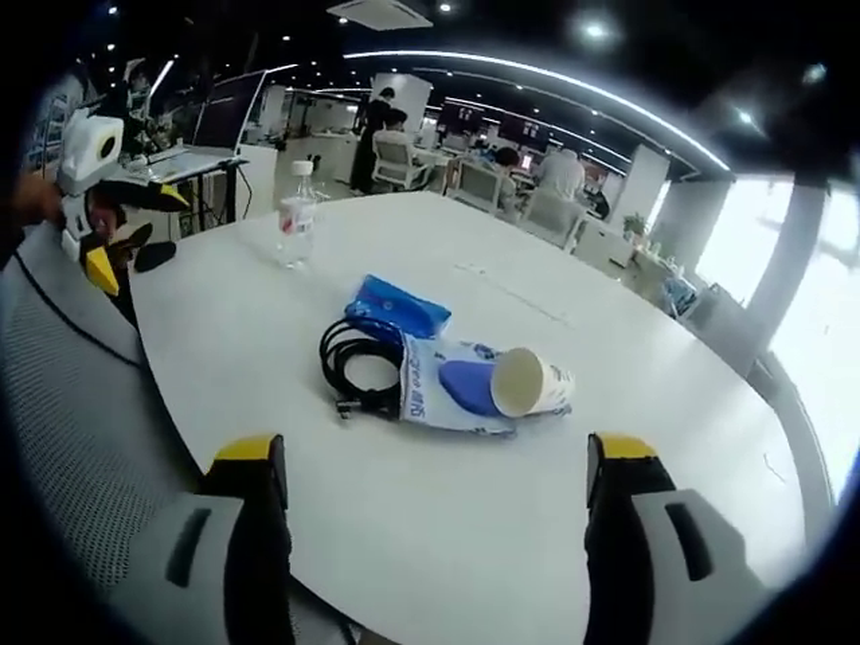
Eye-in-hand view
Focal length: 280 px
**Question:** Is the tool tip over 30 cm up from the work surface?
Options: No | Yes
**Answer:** No

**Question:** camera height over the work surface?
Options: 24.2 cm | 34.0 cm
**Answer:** 24.2 cm

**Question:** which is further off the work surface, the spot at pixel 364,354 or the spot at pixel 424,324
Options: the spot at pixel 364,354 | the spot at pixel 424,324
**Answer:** the spot at pixel 424,324

